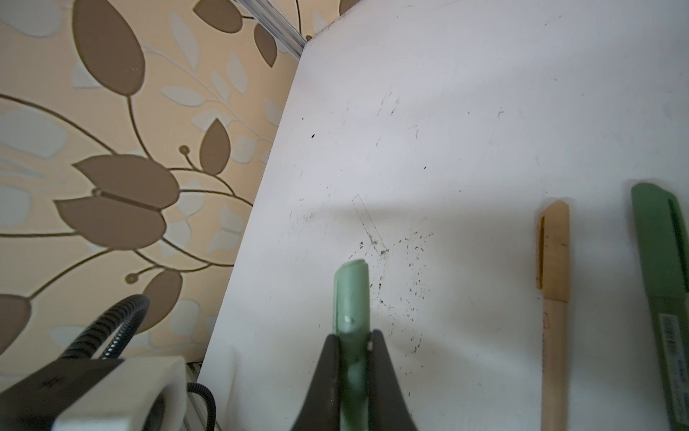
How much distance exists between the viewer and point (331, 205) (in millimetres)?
325

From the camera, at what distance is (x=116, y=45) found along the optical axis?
15.30 inches

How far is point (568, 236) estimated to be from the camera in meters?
0.15

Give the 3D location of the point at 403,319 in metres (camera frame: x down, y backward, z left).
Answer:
(0.088, -0.211, -0.047)

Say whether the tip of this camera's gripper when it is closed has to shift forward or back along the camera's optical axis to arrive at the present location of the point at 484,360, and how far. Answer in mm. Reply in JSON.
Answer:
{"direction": "forward", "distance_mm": 70}

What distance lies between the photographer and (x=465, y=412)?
163 mm

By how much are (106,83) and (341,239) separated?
44.4 cm

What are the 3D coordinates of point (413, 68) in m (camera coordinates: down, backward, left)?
(-0.169, -0.307, -0.081)

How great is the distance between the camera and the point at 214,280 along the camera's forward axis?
504 mm

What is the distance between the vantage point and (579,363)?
13.7 centimetres

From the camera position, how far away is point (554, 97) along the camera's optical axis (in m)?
0.19

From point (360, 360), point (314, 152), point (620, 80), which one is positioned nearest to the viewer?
point (360, 360)

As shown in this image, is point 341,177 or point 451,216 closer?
point 451,216

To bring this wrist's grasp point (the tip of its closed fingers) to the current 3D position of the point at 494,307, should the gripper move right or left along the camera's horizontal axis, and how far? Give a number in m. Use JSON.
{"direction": "right", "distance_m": 0.102}

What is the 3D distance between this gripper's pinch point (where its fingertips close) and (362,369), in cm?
0.9

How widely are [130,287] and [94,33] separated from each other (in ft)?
1.24

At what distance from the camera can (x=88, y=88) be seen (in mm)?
367

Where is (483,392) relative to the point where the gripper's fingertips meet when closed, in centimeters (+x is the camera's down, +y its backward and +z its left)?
(6.2, -6.5, -8.8)

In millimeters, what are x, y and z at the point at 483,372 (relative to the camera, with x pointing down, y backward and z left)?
(102, -164, -91)

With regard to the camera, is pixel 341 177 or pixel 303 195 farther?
pixel 303 195

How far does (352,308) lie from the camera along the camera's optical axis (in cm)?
9.6

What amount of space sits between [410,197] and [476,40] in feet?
0.57

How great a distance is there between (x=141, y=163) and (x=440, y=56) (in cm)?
49.2

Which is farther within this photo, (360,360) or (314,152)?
(314,152)

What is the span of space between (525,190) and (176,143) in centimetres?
53.9

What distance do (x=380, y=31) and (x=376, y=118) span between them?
168 mm

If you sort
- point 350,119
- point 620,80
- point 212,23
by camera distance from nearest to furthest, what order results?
point 620,80
point 350,119
point 212,23
